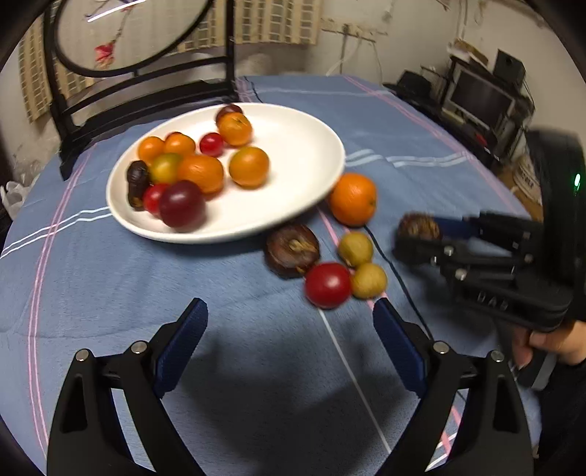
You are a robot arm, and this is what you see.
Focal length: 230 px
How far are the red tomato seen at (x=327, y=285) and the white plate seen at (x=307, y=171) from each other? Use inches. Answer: roughly 5.3 in
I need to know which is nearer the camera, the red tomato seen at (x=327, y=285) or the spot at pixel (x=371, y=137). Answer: the red tomato seen at (x=327, y=285)
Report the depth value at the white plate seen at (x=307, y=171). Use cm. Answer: roughly 22.5 cm
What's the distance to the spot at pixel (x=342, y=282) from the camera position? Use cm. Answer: roughly 13.7 cm
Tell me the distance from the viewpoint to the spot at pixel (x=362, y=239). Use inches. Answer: roughly 6.4 in
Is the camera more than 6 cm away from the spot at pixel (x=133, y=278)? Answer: yep
